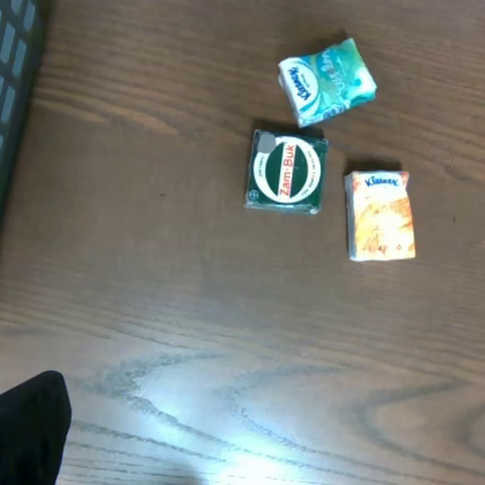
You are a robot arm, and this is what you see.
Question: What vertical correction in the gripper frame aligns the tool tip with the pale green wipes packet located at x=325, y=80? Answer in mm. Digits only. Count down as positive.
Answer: -35

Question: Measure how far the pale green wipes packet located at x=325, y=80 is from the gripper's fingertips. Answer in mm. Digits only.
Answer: 313

